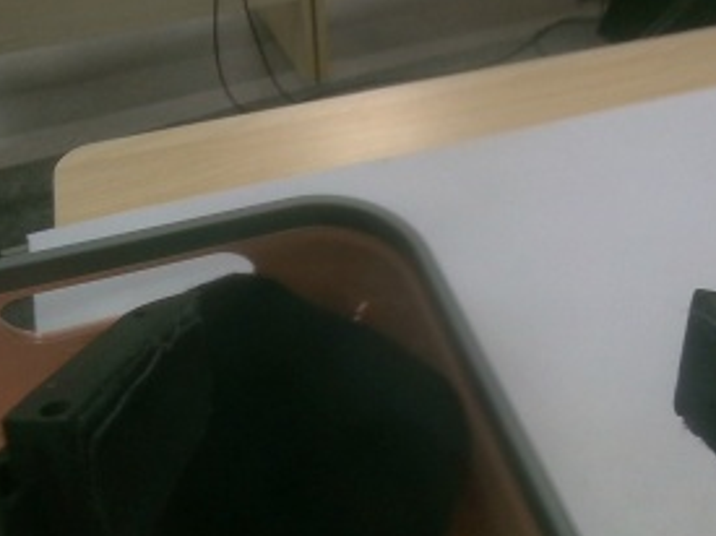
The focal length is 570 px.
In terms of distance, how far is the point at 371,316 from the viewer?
0.732 ft

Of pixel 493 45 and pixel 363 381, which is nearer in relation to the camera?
pixel 363 381

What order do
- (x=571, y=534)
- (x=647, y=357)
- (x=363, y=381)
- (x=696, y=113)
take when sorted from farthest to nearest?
(x=696, y=113), (x=647, y=357), (x=363, y=381), (x=571, y=534)

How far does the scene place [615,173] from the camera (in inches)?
13.44

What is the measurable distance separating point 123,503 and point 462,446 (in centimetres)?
11.7

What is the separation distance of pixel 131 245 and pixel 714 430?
0.17 m

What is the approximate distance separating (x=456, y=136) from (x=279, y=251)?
0.23 m

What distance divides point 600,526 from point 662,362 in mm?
88

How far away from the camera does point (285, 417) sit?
175 millimetres

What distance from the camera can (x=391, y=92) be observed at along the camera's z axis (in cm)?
43.0

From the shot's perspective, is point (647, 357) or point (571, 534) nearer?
point (571, 534)

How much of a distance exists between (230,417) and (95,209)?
228mm

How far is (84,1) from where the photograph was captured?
1.20 m

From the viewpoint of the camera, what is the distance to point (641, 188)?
333mm

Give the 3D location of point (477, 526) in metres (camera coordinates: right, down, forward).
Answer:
(0.038, 0.082, 0.174)

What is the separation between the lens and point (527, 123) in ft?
1.33

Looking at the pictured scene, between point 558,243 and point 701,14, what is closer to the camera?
point 558,243

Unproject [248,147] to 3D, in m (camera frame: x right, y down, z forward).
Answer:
(-0.073, -0.082, 0.389)

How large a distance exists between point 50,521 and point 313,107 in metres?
0.38

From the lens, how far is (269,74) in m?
1.61

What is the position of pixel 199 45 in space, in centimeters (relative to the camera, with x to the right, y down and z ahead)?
(-46.4, -65.4, 170.0)

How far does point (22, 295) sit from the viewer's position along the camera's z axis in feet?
0.61

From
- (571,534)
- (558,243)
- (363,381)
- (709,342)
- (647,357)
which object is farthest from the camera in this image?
(558,243)
